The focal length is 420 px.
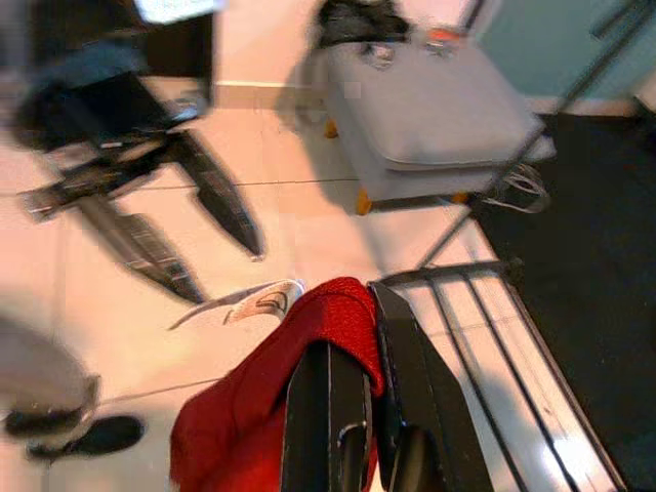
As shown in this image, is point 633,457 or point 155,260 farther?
point 633,457

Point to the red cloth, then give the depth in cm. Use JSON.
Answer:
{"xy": [268, 419], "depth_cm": 8.2}

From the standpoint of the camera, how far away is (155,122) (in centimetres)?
18.5

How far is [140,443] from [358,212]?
2.482 feet

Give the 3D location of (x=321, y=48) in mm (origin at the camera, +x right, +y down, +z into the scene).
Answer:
(-19, -501, 1072)

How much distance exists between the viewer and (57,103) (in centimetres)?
16.9

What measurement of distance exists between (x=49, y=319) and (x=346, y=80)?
85.3cm

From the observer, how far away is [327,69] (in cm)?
110.4

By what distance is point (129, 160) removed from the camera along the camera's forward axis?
18.9cm

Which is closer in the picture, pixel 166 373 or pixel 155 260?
pixel 155 260

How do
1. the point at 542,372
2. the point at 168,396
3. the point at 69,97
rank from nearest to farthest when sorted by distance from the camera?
the point at 69,97 < the point at 168,396 < the point at 542,372

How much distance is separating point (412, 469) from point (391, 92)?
989 mm

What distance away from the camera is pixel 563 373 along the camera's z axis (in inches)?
40.57

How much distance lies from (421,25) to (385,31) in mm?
206

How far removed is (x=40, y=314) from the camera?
0.864 metres

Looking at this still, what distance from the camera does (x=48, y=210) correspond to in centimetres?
17.5

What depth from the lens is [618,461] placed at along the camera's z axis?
0.943m

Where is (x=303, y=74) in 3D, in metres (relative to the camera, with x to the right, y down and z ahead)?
(-0.076, -0.515, 1.272)
